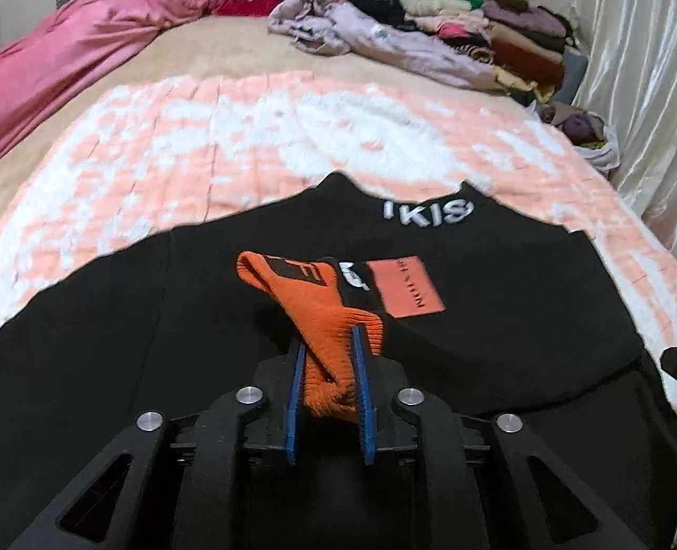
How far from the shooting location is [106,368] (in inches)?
4.85

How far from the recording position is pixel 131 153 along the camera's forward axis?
0.27 metres

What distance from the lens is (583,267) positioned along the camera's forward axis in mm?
246

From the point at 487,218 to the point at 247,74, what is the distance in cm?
45.6

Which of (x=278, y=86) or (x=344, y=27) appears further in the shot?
(x=344, y=27)

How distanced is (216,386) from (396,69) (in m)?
0.74

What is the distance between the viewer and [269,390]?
81 mm

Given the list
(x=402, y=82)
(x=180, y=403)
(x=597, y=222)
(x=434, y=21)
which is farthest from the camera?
(x=434, y=21)

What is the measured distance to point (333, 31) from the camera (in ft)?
2.10

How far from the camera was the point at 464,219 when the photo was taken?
25.5cm

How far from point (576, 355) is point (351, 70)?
2.003ft

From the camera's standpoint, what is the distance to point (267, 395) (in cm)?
7.7

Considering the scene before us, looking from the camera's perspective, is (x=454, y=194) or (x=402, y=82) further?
(x=402, y=82)

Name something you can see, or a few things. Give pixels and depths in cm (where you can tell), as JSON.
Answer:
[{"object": "pink duvet", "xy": [14, 96]}, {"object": "black sweater", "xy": [119, 343], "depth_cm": 13.3}, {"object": "lilac garment", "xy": [381, 39], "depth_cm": 66.2}]

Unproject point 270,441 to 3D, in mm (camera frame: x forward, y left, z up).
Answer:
(62, 14, -36)

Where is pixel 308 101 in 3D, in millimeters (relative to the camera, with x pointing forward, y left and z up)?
(383, 39, 229)

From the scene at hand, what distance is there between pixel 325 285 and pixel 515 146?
1.580 ft

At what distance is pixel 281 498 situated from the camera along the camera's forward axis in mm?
111
